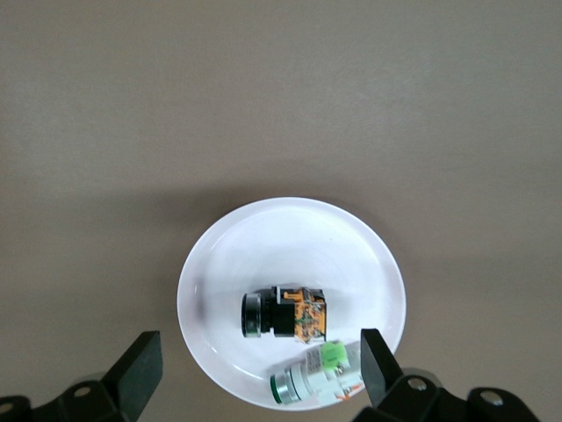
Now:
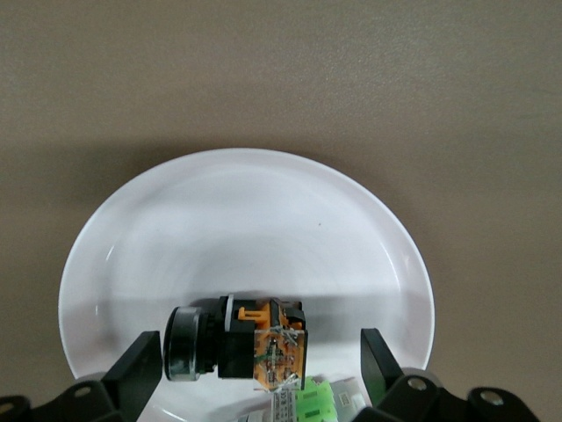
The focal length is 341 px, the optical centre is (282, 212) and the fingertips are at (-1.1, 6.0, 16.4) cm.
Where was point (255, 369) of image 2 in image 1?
[296, 328]
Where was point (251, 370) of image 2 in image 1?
[293, 329]
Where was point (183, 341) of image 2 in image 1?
[253, 312]
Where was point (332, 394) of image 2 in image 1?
[345, 349]
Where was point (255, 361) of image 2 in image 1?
[296, 323]
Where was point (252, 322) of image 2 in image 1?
[293, 300]
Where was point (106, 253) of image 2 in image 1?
[203, 261]
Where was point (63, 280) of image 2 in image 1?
[180, 279]
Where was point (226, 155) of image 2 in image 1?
[272, 201]
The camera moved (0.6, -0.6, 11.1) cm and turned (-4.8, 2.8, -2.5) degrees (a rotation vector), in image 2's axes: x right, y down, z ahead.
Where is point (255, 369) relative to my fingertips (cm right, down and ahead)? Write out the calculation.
Same point in image 1: (296, 328)
Lens distortion: small
Corrected for the turn = (296, 328) rotated by (4.8, -2.8, 2.5) degrees = (275, 297)
Disparity in y = 297 - 369 = -72 px
Pixels from centre = 297 - 212 = 85 px
Depth = (focal length * move down - pixels from centre * move ahead) / disparity = (341 * (-0.6) - 85 * 11.1) / (-72) = (-204.6 - 943.5) / (-72) = -1148.1 / (-72) = 15.9 cm
Right of the camera = (x - centre x) * depth / focal length = (255 - 282) * 15.9 / 341 = -1.3 cm
Down from the camera = (y - centre y) * depth / focal length = (369 - 212) * 15.9 / 341 = 7.3 cm
From the fingertips = (right, down, depth) - fingertips = (-1.3, 7.3, 15.9) - (-1.1, 6.0, 16.4) = (-0.2, 1.3, -0.5) cm
Would closing now pinch that exact spot? maybe
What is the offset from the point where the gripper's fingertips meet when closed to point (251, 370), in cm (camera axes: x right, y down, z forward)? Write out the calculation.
Same point in image 1: (293, 329)
Lens distortion: small
Corrected for the turn = (293, 329) rotated by (4.8, -2.8, 2.5) degrees = (272, 298)
Disparity in y = 298 - 370 = -72 px
Pixels from centre = 298 - 212 = 86 px
Depth = (focal length * move down - pixels from centre * move ahead) / disparity = (341 * (-0.6) - 86 * 11.1) / (-72) = (-204.6 - 954.6) / (-72) = -1159.2 / (-72) = 16.1 cm
Right of the camera = (x - centre x) * depth / focal length = (251 - 282) * 16.1 / 341 = -1.5 cm
Down from the camera = (y - centre y) * depth / focal length = (370 - 212) * 16.1 / 341 = 7.5 cm
From the fingertips = (right, down, depth) - fingertips = (-1.5, 7.5, 16.1) - (-1.1, 6.0, 16.4) = (-0.4, 1.5, -0.3) cm
Would closing now pinch that exact spot? maybe
